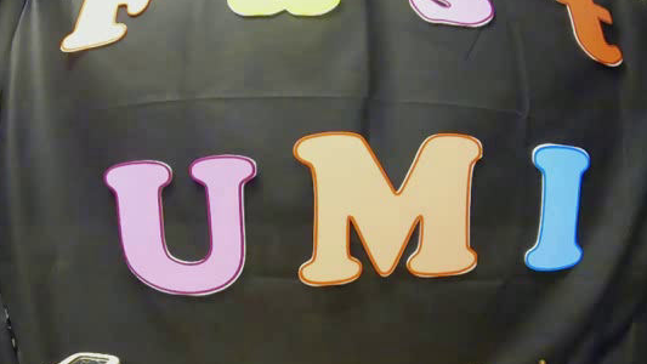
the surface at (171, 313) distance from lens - 681 millimetres
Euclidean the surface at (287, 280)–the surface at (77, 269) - 457 millimetres
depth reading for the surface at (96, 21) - 720 millimetres
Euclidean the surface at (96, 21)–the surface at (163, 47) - 221 millimetres
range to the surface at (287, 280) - 681 millimetres
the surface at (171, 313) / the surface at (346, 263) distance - 364 millimetres
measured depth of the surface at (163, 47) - 716 millimetres
